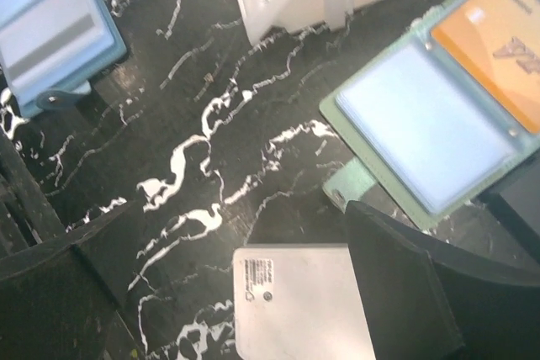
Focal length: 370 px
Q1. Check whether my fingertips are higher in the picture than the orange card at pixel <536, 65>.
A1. No.

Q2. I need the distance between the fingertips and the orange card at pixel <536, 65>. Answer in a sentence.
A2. The straight-line distance between the gripper tips and the orange card at pixel <536, 65> is 196 mm.

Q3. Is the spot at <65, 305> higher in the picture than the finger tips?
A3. No.

